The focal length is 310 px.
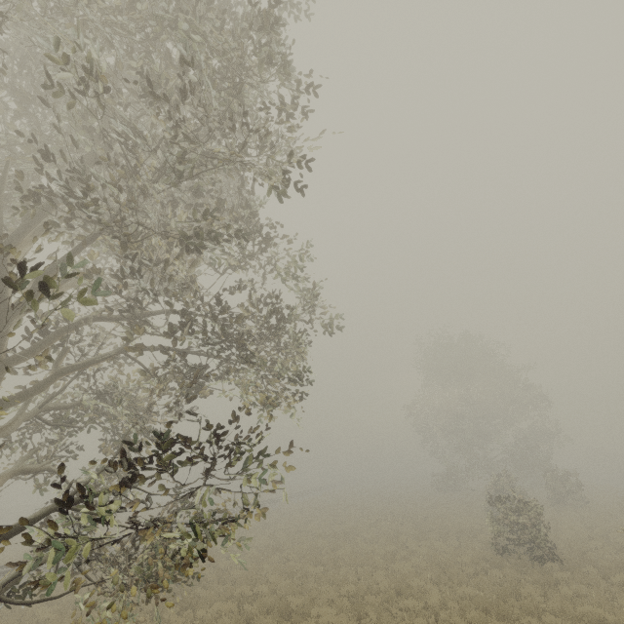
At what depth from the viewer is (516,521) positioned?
46.4ft

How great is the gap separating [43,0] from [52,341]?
22.8ft

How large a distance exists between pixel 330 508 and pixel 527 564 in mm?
21529

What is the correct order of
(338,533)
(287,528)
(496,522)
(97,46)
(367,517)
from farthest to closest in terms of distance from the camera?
1. (367,517)
2. (287,528)
3. (338,533)
4. (496,522)
5. (97,46)

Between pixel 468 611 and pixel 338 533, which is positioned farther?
pixel 338 533

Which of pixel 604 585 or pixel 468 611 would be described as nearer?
pixel 468 611

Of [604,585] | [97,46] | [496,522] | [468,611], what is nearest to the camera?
[97,46]

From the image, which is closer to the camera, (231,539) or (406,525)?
(231,539)

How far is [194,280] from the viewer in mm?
8492

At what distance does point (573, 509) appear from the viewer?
23281mm

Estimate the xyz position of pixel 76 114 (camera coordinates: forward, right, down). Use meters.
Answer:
(5.10, -3.85, -3.23)

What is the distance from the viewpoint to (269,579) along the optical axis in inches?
545

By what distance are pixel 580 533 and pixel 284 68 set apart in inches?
1001

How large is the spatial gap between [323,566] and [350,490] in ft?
114

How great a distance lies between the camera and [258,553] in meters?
18.8

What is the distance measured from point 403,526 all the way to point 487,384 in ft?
74.6

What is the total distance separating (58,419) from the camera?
8.77 meters

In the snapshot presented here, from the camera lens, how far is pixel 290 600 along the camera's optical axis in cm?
1168

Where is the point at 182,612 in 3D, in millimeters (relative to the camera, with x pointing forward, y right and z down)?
(11633, -4817, 11215)

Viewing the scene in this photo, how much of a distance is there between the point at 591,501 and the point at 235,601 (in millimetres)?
29745

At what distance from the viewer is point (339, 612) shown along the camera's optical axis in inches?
419
